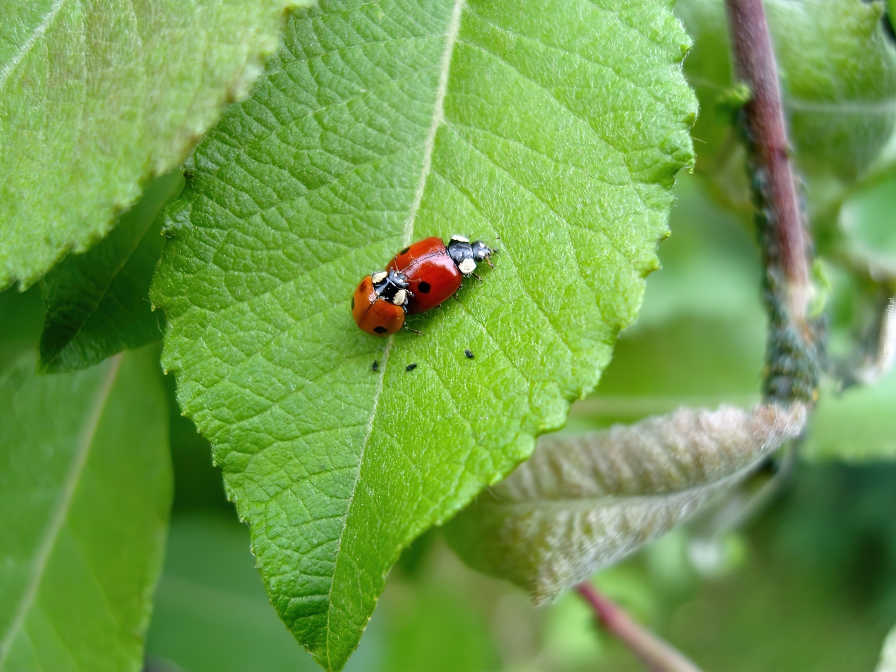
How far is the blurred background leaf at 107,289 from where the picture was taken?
6.0 cm

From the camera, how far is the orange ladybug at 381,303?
5.7 cm

